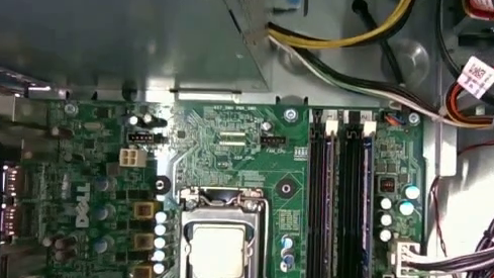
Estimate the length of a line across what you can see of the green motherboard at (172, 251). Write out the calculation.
Real size ≈ 20.6 cm
Endpoints: (44, 250), (398, 254)
Size in the image = sqrt((398 - 44)^2 + (254 - 250)^2) = 354 px
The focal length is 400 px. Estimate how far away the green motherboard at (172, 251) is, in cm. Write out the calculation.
Distance = focal length * real size / size in the image = 400 * 20.6 / 354 = 23.3 cm
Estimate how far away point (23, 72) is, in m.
0.210
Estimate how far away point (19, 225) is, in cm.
23.3
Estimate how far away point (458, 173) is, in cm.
25.0
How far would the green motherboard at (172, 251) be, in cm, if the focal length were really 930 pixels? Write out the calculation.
Distance = focal length * real size / size in the image = 930 * 20.6 / 354 = 54.1 cm
